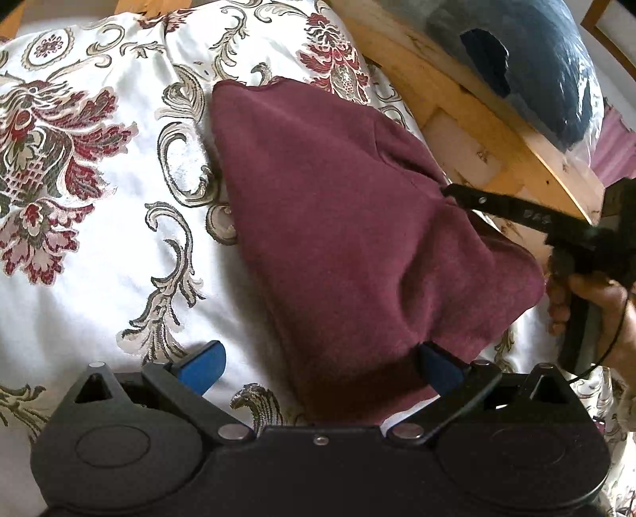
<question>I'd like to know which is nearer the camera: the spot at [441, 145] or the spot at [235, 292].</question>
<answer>spot at [235, 292]</answer>
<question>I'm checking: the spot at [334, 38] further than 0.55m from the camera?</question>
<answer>no</answer>
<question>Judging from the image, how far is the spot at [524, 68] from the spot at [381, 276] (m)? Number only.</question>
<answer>0.371</answer>
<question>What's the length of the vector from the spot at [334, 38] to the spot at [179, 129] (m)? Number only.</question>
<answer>0.285</answer>
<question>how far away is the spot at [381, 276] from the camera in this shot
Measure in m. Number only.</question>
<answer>0.159</answer>
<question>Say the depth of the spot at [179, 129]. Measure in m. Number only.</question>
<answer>0.188</answer>
